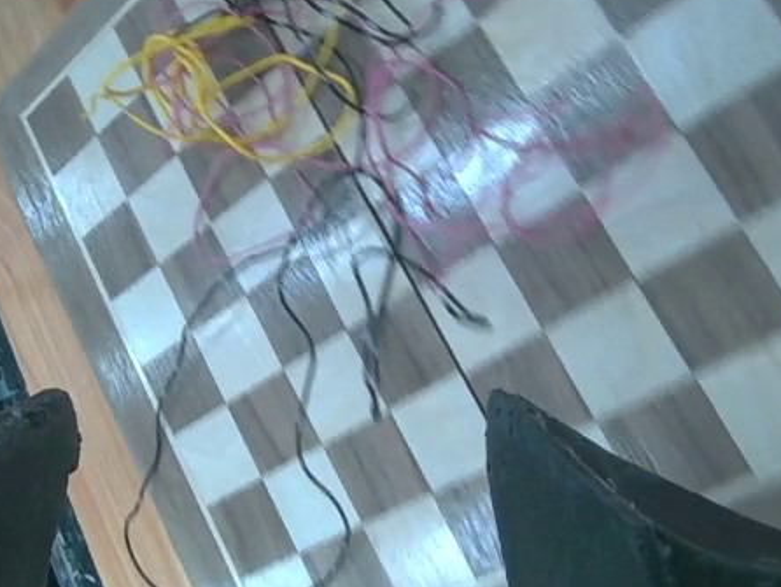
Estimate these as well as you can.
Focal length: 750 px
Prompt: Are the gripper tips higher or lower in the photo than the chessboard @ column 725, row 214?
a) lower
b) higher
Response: a

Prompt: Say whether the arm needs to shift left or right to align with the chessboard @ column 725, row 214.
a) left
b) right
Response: b

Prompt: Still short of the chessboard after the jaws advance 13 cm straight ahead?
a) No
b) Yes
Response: a

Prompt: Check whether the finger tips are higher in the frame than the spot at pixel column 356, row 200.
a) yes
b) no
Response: b

